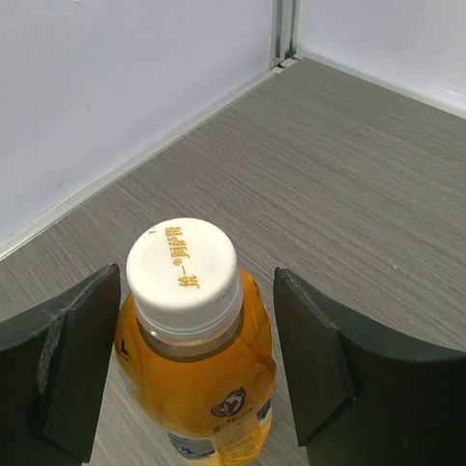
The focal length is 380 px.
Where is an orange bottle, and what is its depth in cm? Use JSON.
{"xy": [206, 388], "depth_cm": 11.3}
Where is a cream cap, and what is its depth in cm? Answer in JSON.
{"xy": [182, 262], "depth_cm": 9.5}
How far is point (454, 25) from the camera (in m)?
0.422
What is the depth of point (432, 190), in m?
0.375
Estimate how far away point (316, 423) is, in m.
0.097
